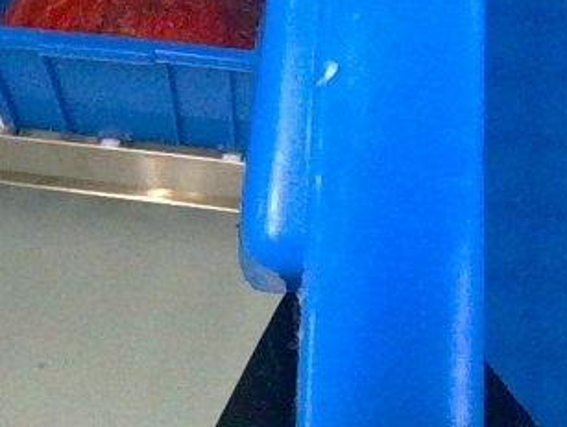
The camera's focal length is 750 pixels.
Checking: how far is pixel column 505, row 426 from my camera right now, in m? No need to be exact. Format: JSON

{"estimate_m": 0.07}

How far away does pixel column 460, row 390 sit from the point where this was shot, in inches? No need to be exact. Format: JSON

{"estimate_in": 3}

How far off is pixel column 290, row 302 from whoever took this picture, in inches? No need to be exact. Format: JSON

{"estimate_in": 3}

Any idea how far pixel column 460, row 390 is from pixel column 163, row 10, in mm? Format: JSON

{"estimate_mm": 912}

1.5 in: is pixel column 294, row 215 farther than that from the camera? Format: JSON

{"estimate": true}

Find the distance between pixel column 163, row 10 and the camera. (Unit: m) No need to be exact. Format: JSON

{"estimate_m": 0.92}

